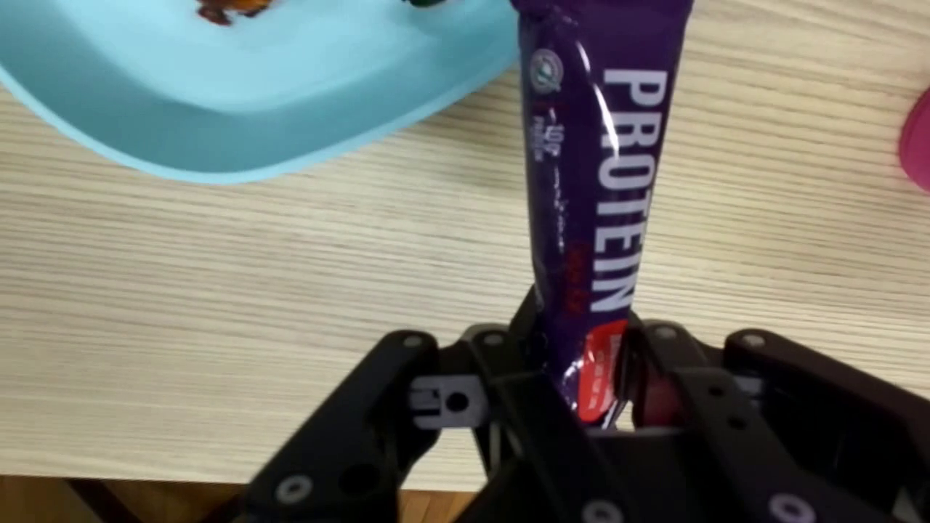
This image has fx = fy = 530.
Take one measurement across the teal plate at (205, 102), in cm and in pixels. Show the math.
Physical span: about 13.4 cm
Edges: (11, 91), (471, 91)
Span in the image = 471 - 11 = 460 px
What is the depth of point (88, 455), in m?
0.26
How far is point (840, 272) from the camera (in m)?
0.26
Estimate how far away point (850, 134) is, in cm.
22.1
